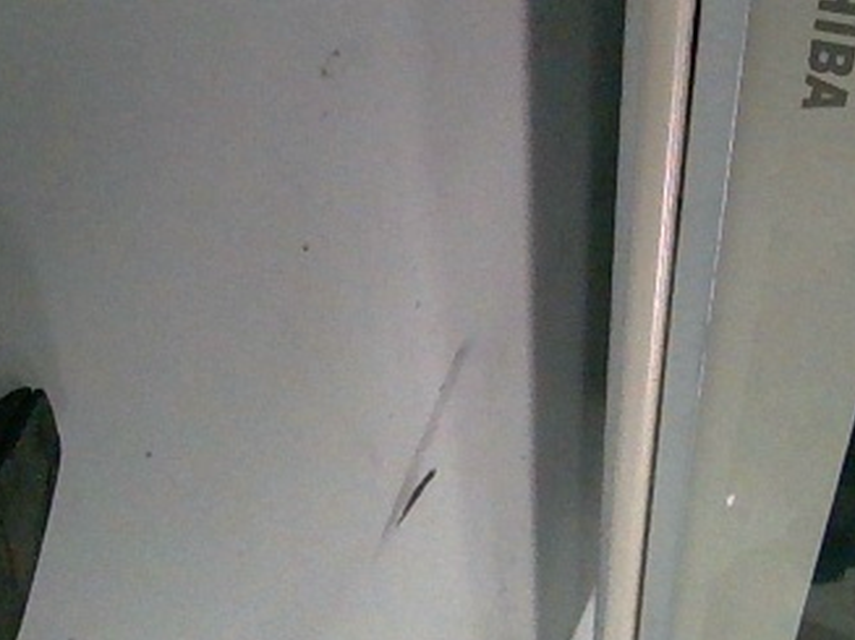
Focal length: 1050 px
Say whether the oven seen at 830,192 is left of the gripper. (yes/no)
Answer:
no
